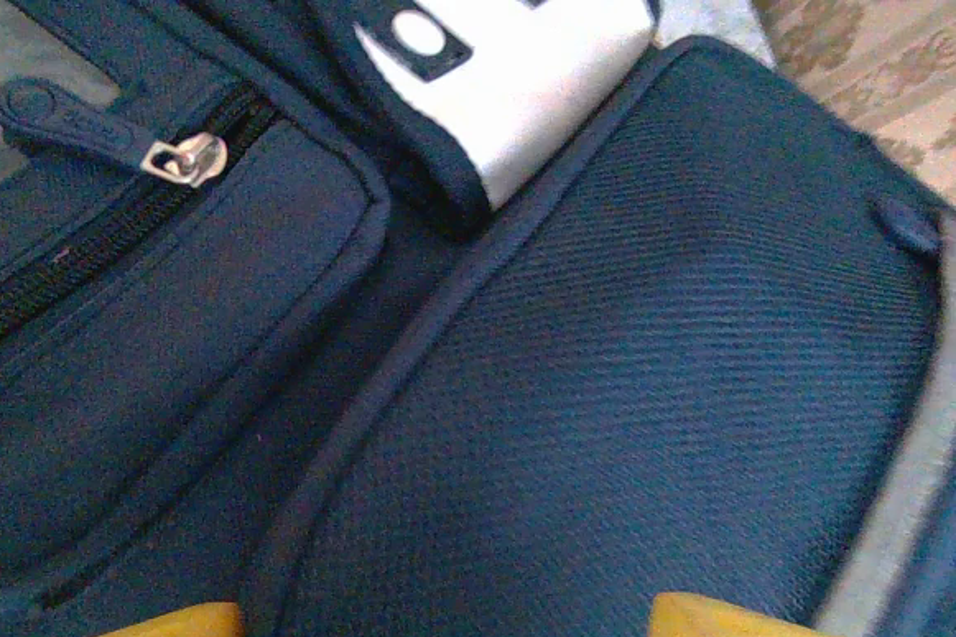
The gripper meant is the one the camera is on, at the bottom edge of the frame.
The horizontal offset in the image from the tool tip to the zipper slider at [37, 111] is eight centimetres to the left.
Only counting the approach direction, the zipper slider is forward of the fingertip plane by seven centimetres.
In the gripper's camera frame, the direction toward the zipper slider is up.
